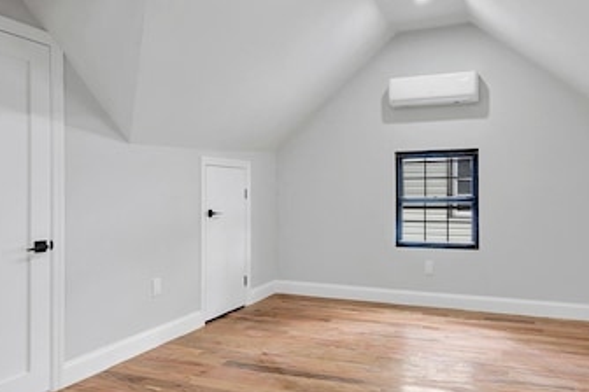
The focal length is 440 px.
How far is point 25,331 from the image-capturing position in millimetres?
2722

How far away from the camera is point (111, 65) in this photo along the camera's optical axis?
111 inches

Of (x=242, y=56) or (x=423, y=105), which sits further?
(x=423, y=105)

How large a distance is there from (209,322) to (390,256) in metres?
1.86

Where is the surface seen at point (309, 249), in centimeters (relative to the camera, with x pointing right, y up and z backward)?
(21, -59, -497)

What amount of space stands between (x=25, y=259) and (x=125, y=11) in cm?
148

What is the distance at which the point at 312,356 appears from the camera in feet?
10.5

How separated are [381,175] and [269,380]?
2.46m

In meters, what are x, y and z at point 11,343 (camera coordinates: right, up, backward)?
(-1.49, -0.80, -2.65)

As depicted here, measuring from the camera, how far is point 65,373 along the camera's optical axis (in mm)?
2901

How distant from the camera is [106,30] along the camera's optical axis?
2.63 meters

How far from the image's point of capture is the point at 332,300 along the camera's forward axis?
4.77m

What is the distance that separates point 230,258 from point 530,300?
2.87 m

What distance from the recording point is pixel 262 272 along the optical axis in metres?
4.89

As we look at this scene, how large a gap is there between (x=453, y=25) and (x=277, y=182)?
2499 mm

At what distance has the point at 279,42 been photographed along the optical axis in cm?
345

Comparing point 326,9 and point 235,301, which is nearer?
point 326,9

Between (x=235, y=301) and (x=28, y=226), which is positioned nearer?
(x=28, y=226)

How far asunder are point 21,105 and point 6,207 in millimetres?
560

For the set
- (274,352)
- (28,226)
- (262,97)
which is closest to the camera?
(28,226)

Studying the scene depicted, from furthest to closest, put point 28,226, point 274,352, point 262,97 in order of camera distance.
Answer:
point 262,97
point 274,352
point 28,226

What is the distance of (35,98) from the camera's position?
2.71m

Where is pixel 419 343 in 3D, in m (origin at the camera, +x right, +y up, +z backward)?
(0.99, -1.13, -3.32)
